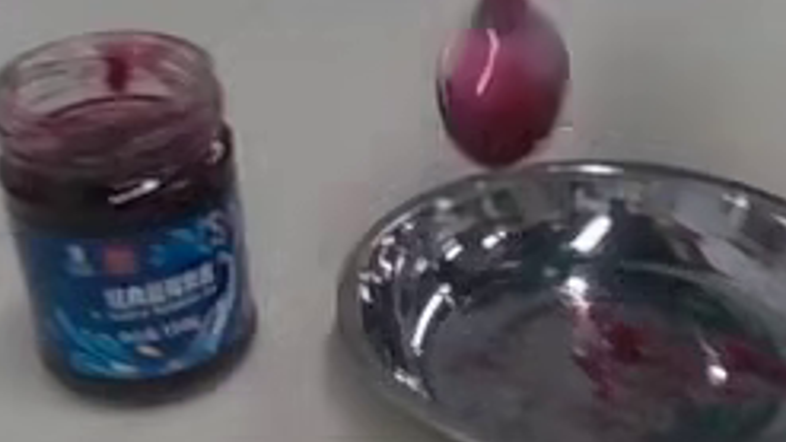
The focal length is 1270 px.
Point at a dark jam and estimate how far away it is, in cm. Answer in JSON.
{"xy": [112, 131], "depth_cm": 28.0}
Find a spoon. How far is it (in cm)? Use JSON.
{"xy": [501, 84], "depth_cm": 28.1}
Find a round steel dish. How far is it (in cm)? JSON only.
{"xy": [599, 322], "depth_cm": 34.6}
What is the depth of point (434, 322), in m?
0.340
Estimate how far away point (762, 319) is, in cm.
33.9
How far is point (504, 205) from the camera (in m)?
0.361
